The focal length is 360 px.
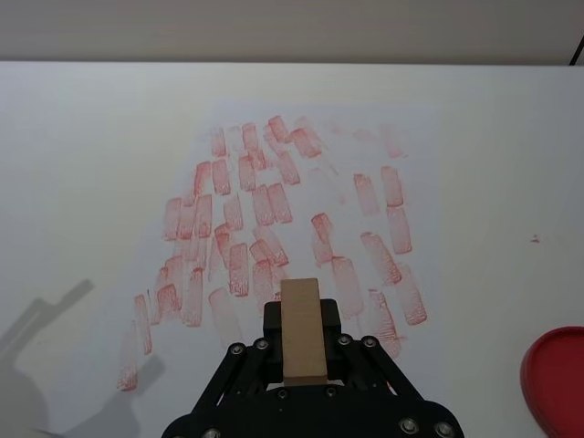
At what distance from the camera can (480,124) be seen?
0.283 meters

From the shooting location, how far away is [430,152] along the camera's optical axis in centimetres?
27.3

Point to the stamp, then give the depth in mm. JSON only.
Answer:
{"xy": [301, 331], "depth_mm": 150}

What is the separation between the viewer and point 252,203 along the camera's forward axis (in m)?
0.268

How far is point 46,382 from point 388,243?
0.739 ft

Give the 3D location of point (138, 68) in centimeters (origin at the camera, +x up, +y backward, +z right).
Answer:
(16.7, -39.6, -17.0)

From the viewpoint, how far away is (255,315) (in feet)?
0.715

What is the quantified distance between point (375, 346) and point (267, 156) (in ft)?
0.621

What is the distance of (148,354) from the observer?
0.698 ft

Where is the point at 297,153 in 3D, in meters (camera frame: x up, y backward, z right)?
(0.053, -0.292, 0.005)

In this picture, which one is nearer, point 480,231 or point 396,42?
point 480,231

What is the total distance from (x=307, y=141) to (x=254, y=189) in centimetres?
6.3

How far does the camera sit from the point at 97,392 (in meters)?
0.204

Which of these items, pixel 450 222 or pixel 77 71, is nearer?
pixel 450 222

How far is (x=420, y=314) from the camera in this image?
206 mm

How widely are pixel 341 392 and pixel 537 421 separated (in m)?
0.121

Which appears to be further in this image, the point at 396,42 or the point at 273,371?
the point at 396,42

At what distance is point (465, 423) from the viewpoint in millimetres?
173
